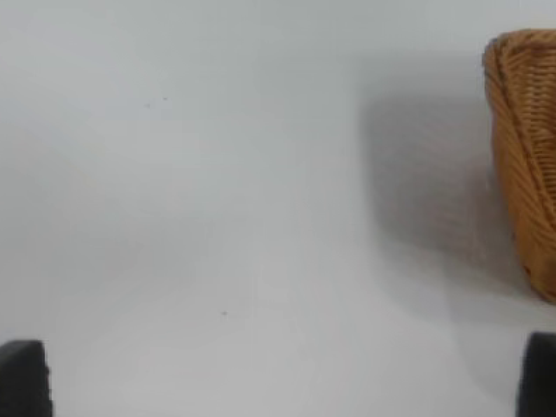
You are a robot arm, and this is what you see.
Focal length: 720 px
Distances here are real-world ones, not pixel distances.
Euclidean the spot at pixel <450, 239>–the spot at pixel <164, 165>: 7.8 inches.
shallower of the spot at pixel <530, 291> and the spot at pixel <532, 403>: The spot at pixel <532, 403>.
distance between the spot at pixel <437, 223> and the spot at pixel <530, 291>: 2.9 inches.
nearest pick (the spot at pixel <390, 227>, the spot at pixel <140, 77>): The spot at pixel <390, 227>.
the spot at pixel <450, 239> distance from viewpoint: 18.5 inches.
